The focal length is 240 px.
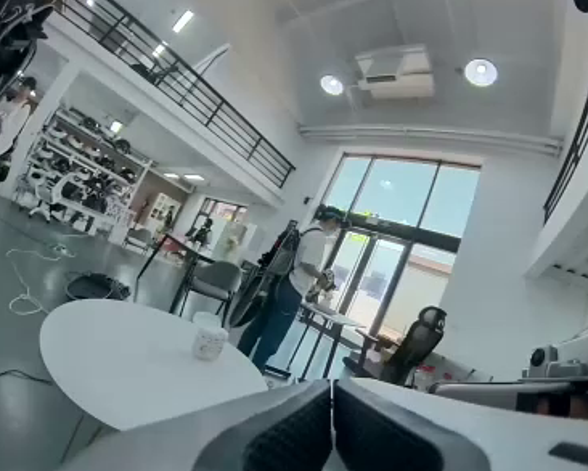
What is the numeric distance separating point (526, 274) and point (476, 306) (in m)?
0.992

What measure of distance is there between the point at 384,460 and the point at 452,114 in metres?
5.815

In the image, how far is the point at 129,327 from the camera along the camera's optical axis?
52.7cm

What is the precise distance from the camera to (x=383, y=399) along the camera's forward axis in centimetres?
7.7

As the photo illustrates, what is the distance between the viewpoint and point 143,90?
378.6 centimetres

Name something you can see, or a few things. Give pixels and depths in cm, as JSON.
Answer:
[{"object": "container", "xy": [208, 333], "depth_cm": 55.5}]

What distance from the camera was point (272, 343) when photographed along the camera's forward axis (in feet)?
5.948

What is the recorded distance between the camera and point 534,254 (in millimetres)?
2663

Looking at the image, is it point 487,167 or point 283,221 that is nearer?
point 487,167

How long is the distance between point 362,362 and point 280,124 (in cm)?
610.2

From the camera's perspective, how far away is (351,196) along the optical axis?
5872 millimetres

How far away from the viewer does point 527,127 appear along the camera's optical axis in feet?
10.205

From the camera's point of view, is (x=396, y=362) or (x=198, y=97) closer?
(x=396, y=362)

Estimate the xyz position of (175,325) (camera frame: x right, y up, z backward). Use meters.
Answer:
(-0.360, -0.261, -0.676)

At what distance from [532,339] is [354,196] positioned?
15.392 feet

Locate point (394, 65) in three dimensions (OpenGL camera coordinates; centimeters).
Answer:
(171.8, 316.8, -377.1)

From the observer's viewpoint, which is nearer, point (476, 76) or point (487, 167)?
point (476, 76)

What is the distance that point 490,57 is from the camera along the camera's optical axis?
270.4 cm
